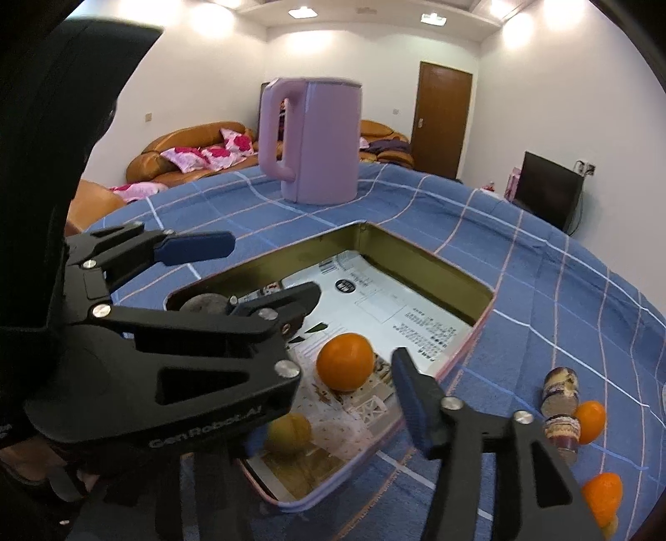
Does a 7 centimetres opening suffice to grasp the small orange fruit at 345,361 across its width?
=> yes
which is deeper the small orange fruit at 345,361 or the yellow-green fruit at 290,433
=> the small orange fruit
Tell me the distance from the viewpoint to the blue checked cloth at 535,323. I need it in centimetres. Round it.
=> approximately 21 centimetres
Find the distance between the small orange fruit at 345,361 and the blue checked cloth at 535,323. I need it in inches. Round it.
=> approximately 9 inches
